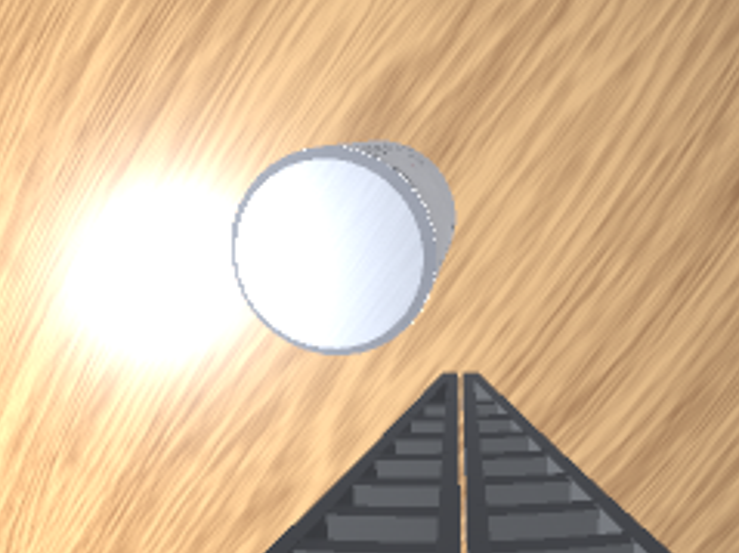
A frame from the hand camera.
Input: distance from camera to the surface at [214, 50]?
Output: 33.8 cm
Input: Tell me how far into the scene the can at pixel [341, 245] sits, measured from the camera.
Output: 23.2 cm
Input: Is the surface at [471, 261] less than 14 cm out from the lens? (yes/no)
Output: No
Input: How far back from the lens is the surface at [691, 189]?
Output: 30.8 cm
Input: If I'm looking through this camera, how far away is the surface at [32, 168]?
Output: 37.4 cm
